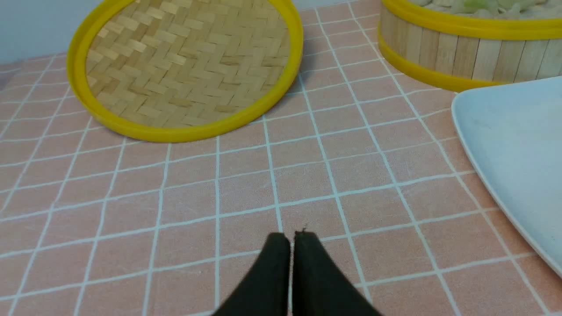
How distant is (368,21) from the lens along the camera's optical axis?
52.6 cm

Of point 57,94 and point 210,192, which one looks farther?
point 57,94

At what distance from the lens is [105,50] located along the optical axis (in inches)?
17.05

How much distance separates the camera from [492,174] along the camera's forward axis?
295 millimetres

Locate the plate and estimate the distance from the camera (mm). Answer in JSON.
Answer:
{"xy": [509, 145], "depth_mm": 317}

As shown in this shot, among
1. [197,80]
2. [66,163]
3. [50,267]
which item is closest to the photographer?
[50,267]

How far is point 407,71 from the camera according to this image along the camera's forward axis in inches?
16.29

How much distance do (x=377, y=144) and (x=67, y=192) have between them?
0.27 m

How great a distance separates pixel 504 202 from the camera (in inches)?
10.22

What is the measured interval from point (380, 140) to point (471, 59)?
11.1 centimetres

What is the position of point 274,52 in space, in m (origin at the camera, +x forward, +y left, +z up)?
(0.428, 0.010, 0.119)

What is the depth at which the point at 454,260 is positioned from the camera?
0.834ft

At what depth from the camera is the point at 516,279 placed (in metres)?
0.24

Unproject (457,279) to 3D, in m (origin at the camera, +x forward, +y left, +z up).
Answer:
(0.244, -0.107, -0.071)

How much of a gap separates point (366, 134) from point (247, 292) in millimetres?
290

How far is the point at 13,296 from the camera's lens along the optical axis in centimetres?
26.7

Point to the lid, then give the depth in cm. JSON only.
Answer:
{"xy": [184, 70], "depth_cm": 43.2}

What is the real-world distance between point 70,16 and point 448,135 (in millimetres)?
496

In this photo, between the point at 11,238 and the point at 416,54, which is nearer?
the point at 11,238
